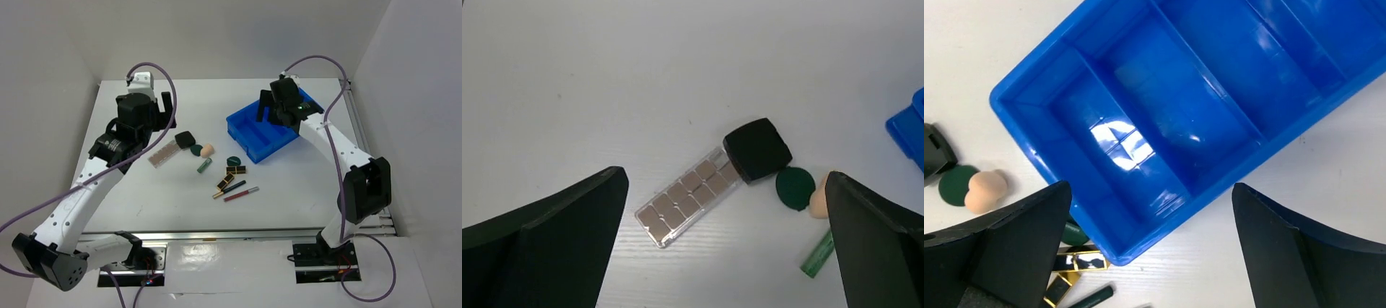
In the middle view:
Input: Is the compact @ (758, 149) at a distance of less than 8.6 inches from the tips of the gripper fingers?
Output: No.
